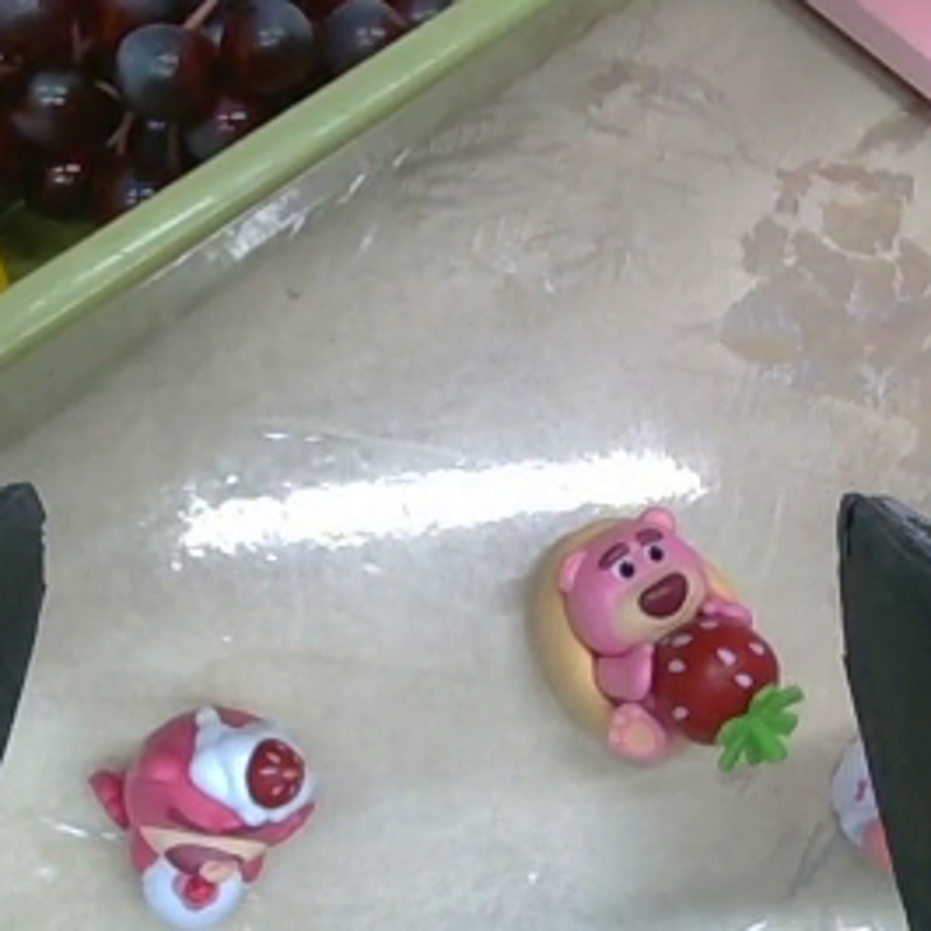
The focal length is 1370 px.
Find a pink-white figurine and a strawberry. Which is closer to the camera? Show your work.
Pink-white figurine: pixel (218, 789), depth ≈ 27.7 cm
Strawberry: pixel (715, 673), depth ≈ 31.9 cm
Comparison: 27.7 < 31.9
Closer to the camera: pink-white figurine
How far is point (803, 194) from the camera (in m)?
0.428
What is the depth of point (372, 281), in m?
0.381
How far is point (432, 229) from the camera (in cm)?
39.0
